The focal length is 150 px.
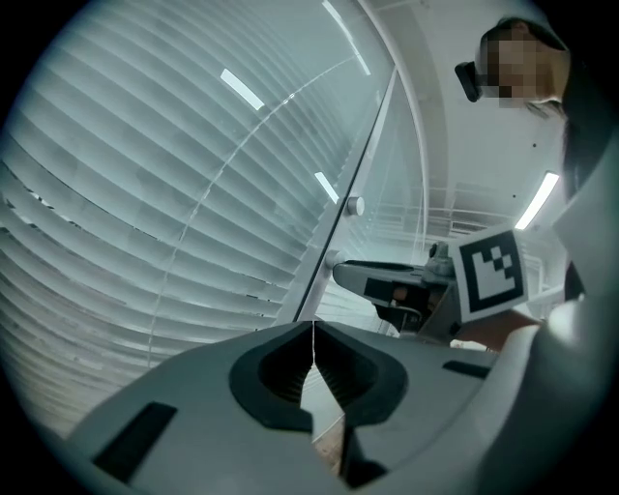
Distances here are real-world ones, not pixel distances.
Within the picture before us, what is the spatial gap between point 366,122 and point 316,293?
42.1 centimetres

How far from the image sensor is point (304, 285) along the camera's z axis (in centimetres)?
22.2

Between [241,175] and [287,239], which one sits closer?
[241,175]

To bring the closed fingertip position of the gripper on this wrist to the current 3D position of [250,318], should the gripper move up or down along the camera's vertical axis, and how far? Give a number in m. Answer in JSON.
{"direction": "down", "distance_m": 0.039}

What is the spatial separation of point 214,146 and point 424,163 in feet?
7.327

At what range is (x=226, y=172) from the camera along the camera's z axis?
0.413 feet

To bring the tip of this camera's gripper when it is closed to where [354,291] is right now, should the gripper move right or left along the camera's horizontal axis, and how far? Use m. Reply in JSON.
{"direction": "right", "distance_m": 0.039}

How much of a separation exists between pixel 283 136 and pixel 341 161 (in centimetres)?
13.0

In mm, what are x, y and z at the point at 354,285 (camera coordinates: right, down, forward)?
(47, 41, 150)

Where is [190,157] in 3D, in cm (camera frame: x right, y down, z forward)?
(-10.9, -8.3, 9.7)

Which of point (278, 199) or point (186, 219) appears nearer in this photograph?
point (186, 219)

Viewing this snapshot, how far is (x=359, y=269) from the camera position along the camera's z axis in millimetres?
150

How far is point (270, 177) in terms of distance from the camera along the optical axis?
16.2 cm

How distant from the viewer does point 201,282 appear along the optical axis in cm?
12.6

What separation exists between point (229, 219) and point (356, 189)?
9.11 inches

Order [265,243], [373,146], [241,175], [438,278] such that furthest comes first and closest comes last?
[373,146]
[265,243]
[241,175]
[438,278]

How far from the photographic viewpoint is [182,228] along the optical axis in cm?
10.7

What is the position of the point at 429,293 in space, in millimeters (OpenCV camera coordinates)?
(105, 40, 105)

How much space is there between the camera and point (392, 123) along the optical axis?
50.6 cm

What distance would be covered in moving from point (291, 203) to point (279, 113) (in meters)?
0.122

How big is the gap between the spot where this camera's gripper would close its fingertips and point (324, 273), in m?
0.123

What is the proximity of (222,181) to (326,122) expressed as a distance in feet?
0.669

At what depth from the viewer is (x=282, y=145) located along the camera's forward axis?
16.3 cm

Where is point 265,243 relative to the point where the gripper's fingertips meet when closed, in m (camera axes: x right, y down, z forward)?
(-0.063, -0.059, 0.065)

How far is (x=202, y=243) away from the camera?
123 millimetres

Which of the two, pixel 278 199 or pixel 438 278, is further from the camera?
pixel 278 199

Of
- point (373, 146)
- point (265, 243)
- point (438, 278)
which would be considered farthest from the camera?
point (373, 146)
